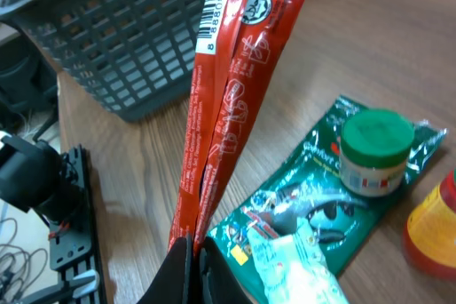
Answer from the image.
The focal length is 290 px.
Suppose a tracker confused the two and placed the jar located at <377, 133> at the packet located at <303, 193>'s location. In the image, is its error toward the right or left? left
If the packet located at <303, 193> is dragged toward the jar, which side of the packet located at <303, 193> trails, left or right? left
